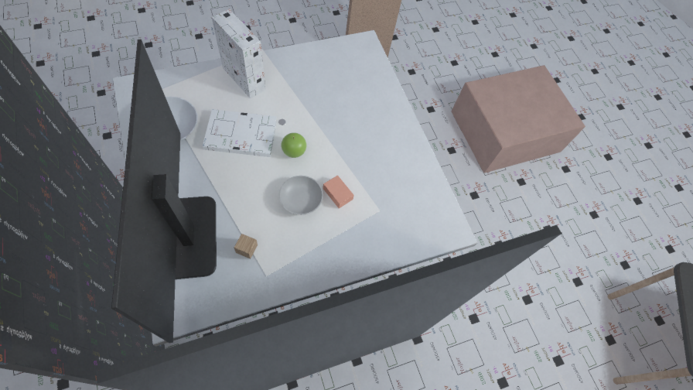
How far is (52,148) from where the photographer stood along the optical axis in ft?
4.07

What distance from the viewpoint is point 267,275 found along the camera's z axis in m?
1.13

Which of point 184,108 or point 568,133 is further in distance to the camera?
point 568,133

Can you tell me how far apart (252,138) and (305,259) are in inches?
15.20

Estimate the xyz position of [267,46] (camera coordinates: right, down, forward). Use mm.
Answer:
(-468, -875, 2663)

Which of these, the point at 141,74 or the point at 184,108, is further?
the point at 184,108

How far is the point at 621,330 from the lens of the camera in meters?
2.09

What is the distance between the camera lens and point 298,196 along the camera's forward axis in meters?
1.23

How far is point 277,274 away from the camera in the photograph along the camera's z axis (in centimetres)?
113.6

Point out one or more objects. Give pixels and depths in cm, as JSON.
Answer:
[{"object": "bowl", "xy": [301, 195], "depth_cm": 123.4}, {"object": "book", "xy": [240, 133], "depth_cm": 128.8}, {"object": "box", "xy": [240, 53], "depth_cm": 121.6}, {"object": "monitor", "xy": [157, 213], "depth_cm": 93.1}]

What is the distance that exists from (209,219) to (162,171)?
216 mm

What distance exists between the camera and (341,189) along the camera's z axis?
4.015 feet

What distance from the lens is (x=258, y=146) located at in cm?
127.4

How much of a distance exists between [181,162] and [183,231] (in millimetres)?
273

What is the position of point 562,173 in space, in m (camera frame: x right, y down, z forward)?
(1.174, -0.116, 2.449)

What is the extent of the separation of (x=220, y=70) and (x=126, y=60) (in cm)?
144.1

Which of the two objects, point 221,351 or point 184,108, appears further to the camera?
point 184,108

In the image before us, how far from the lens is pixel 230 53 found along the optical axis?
4.207ft
